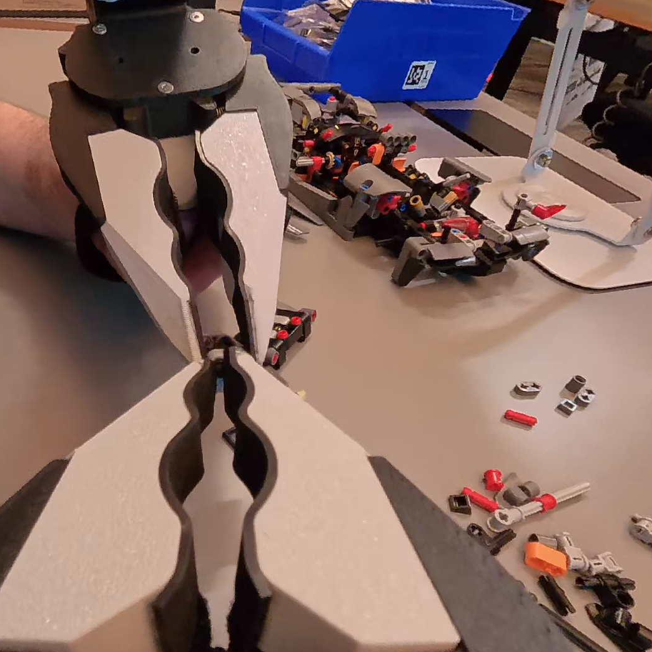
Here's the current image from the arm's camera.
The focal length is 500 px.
- Please tell me the depth of the spot at (x=27, y=39) as seen from the camera.
- Approx. 0.623 m.
- Please tell me the depth of the spot at (x=424, y=426) as seen from the camera.
- Approx. 0.273 m.
- Please tell me the depth of the spot at (x=50, y=207) as seen from the camera.
- Approx. 0.289 m.
- Please tell me the depth of the spot at (x=106, y=223) as seen from the camera.
- Approx. 0.174 m.
- Please tell me the depth of the spot at (x=534, y=516) as seen from the camera.
- Approx. 0.245 m.
- Please tell me the depth of the spot at (x=486, y=380) as seen from the camera.
- Approx. 0.319 m.
- What is the distance between the camera and the spot at (x=491, y=272)?
- Approx. 0.388 m.
